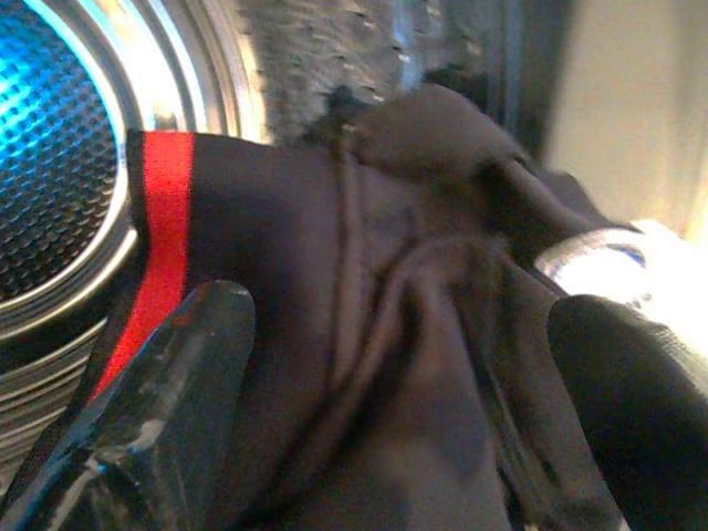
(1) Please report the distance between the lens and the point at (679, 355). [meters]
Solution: About 0.067 m from the camera.
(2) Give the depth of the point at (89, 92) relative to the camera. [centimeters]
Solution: Close to 45.4 cm.
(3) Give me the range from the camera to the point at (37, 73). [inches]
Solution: Depth: 17.2 in.
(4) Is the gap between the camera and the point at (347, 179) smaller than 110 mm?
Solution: No.
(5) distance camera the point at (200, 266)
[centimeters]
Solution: Somewhere near 17.6 cm.
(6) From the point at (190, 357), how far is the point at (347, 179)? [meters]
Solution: I'd say 0.126 m.
